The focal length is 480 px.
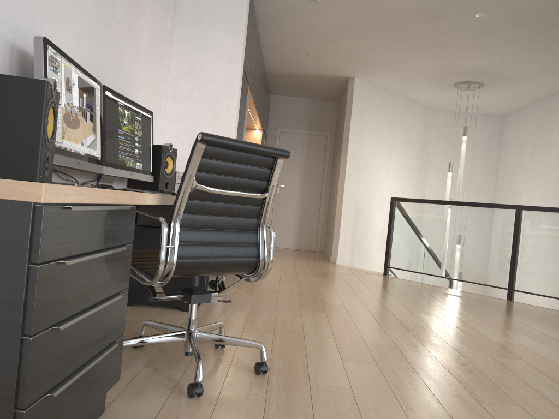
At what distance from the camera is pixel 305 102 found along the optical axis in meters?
8.57

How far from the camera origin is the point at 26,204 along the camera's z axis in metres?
1.00

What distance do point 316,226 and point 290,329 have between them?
5658 mm

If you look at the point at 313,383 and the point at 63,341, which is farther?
the point at 313,383

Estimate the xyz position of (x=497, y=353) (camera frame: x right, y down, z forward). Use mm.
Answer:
(1302, 858, 2889)

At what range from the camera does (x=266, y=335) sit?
2.78m

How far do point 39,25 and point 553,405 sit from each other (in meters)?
2.73

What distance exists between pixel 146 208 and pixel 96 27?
1.27 metres

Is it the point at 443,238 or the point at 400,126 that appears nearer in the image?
the point at 443,238

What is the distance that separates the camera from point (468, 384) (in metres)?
2.27

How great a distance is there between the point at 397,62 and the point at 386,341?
13.9 ft

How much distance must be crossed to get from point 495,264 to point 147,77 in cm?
400

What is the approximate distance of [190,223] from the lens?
1916mm

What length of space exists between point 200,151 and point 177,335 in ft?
2.69

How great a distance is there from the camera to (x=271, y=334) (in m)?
2.83

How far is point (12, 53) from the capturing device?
72.7 inches

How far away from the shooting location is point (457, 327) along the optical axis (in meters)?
3.49

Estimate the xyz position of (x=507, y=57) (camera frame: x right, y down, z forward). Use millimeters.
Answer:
(2620, -1744, 5553)

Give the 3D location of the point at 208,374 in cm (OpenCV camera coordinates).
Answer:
(-30, 71, 208)

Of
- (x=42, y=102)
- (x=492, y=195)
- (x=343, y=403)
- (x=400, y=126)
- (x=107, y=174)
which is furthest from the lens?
(x=492, y=195)

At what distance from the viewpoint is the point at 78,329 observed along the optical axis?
1.25m

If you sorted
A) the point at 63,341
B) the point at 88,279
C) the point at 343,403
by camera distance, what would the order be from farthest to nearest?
1. the point at 343,403
2. the point at 88,279
3. the point at 63,341
